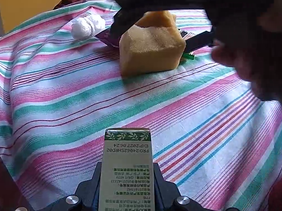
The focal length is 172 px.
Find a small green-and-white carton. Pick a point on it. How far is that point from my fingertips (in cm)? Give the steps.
Where the fingertips would meet: at (126, 167), depth ≈ 13.1 cm
Small green-and-white carton: at (126, 178), depth ≈ 8.8 cm
Forward = object depth − fingertip depth = 8.8 − 13.1 = -4.3 cm
Right of the fingertips ≈ 0.0 cm
Down from the fingertips ≈ -0.5 cm
Distance = √(forward² + right² + down²) = √((-4.3)² + 0.0² + (-0.5)²) = 4.3 cm
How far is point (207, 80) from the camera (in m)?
0.213
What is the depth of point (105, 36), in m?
0.238
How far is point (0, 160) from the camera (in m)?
0.125
